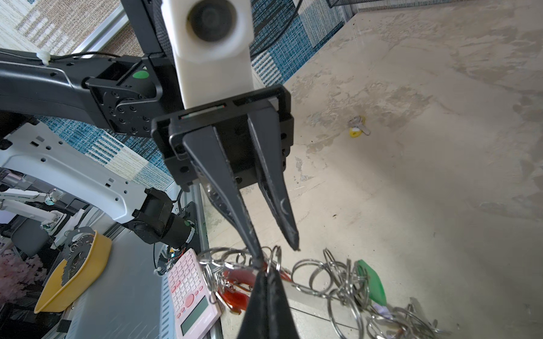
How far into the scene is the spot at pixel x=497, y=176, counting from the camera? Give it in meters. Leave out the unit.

0.23

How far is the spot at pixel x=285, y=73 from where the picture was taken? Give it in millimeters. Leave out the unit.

720

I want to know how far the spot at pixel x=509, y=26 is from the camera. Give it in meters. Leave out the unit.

0.33

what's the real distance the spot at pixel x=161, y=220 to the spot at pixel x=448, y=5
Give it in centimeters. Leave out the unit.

73

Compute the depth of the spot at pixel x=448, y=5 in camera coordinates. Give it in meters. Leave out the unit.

0.43

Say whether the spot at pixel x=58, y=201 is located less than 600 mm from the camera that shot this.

nope

